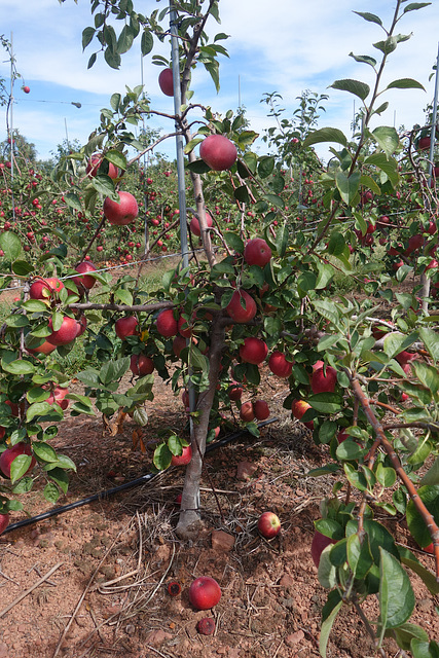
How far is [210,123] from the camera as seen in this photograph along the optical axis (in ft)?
3.94

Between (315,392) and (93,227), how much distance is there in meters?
4.02

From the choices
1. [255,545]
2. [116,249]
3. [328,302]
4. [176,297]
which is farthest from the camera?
[116,249]

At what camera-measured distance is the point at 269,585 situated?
142cm

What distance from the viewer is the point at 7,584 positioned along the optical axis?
1437 mm

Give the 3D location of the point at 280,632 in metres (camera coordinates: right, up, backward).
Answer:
(0.17, -0.86, -1.28)

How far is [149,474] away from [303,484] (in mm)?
633

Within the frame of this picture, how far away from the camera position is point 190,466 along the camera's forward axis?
1598 millimetres

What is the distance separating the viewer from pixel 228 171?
133 centimetres

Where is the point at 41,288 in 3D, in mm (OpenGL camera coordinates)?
(-438, 100, -1112)

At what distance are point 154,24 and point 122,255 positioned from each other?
607 centimetres

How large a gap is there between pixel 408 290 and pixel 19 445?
14.4ft

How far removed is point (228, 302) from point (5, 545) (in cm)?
120

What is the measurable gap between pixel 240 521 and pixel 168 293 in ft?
2.92

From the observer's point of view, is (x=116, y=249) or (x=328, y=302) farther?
(x=116, y=249)

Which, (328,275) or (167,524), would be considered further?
(167,524)

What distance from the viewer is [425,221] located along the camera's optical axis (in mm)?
2348

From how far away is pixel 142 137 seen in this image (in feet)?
23.2

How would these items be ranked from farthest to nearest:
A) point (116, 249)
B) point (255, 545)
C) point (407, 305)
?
point (116, 249) > point (255, 545) > point (407, 305)

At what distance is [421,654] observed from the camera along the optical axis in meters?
0.45

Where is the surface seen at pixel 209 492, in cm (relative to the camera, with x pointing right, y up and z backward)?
(-4, -65, -179)

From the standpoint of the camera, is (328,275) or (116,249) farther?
(116,249)

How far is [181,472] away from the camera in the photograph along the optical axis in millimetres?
1922
